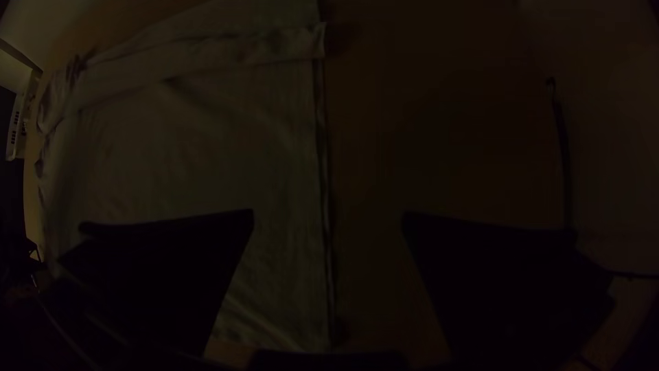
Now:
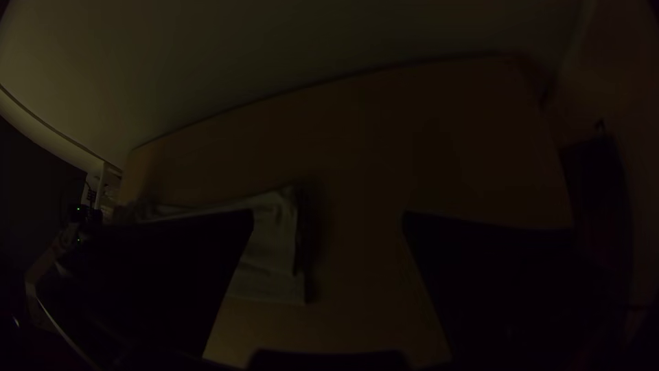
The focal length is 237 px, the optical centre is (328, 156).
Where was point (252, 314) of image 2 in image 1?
[136, 160]
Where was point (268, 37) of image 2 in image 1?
out of view
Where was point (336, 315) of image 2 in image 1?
[248, 137]
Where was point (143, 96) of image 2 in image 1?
out of view
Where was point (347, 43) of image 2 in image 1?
out of view
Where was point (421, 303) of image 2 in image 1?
[380, 119]
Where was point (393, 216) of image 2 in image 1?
[338, 12]
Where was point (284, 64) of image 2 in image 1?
out of view
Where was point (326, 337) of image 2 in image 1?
[231, 181]
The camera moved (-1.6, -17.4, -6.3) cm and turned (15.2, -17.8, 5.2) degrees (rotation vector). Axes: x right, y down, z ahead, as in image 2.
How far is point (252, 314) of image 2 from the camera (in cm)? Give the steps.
Same point in image 1: (136, 160)
Lens distortion: too large to triangulate
Depth ~ 30.2 cm
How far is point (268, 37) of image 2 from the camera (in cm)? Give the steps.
Same point in image 1: out of view, so can't triangulate
Depth ~ 36.7 cm
